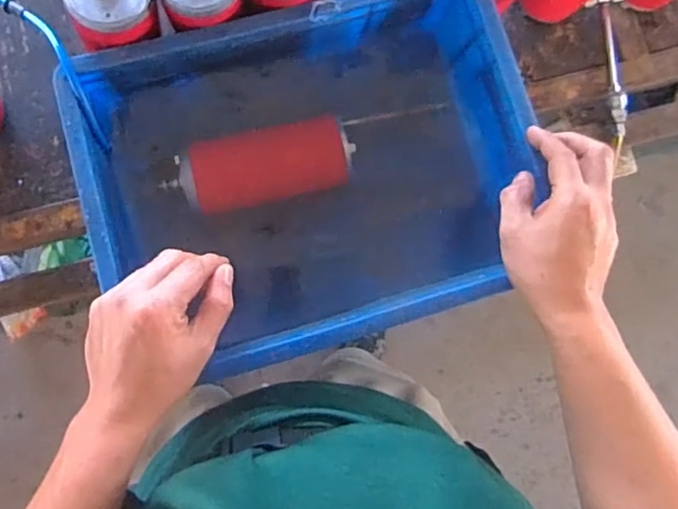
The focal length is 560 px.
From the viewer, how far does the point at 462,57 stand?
0.561m

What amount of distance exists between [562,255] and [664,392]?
126.9 cm

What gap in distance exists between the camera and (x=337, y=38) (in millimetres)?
524

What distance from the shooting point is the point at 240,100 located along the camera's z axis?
1.734 ft

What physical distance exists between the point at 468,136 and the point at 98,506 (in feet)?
1.544

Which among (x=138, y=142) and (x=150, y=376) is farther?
(x=138, y=142)

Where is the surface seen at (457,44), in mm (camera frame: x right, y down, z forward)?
(121, -217, 557)

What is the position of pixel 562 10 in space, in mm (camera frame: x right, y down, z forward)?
(253, -278, 618)

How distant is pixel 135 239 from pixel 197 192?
0.072 metres

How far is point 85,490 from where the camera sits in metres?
0.380

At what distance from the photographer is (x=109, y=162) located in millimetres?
497

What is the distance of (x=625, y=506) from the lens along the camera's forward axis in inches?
16.43

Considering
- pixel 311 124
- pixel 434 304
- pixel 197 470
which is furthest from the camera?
pixel 311 124

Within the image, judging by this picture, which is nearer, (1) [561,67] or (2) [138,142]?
(2) [138,142]

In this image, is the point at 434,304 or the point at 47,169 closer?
the point at 434,304

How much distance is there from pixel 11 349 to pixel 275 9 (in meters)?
1.135

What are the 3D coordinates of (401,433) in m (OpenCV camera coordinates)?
(0.045, 0.129, 0.441)

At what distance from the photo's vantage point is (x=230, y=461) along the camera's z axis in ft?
1.307

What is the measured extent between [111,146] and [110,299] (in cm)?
16.7

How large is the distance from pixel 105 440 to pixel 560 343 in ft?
1.096

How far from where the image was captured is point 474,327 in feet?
4.596

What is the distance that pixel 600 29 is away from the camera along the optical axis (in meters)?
0.657

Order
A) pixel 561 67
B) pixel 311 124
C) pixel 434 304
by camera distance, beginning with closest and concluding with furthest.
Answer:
pixel 434 304 → pixel 311 124 → pixel 561 67
